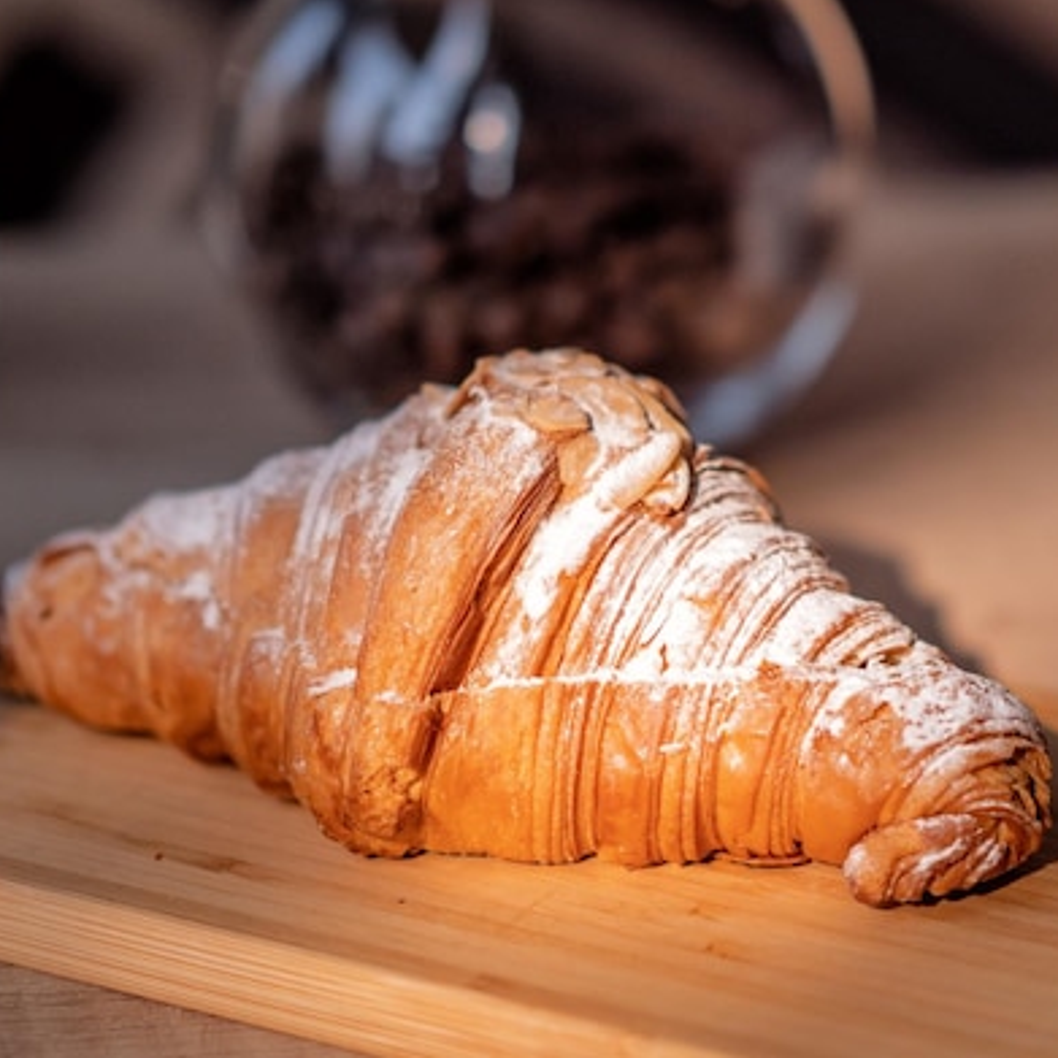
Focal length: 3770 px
[request] Please give distance of the glass jar at (547, 136) from the baked croissant at (529, 645).
[A] 17 inches
[B] 4 inches
[C] 7 inches
[D] 11 inches
[reply] C
[request] Can you tell how much farther the camera is from the glass jar at (547, 136) than from pixel (115, 742)?
[A] 9 inches
[B] 4 inches
[reply] B
[request] What's the depth of the baked croissant at (529, 645) in this frame?
[A] 47 inches
[B] 102 inches
[C] 223 inches
[D] 21 inches
[reply] D
[request] Camera-to-pixel (515, 745) range?
[A] 40 inches
[B] 21 inches
[C] 74 inches
[D] 12 inches
[reply] B
